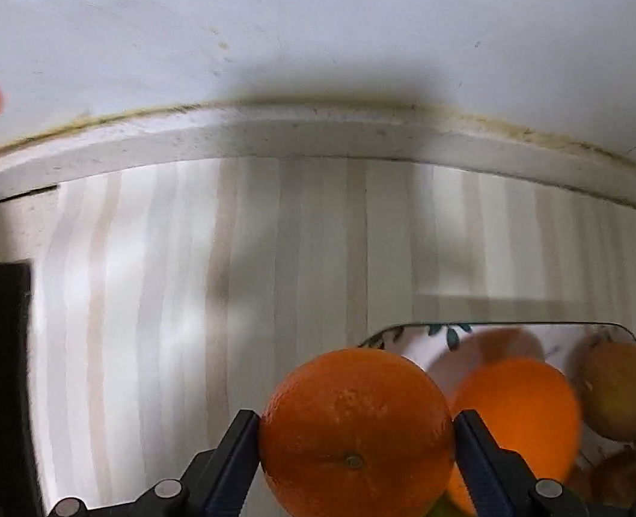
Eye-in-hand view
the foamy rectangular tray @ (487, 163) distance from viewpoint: Can't see any foamy rectangular tray.
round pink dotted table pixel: Can't see any round pink dotted table.
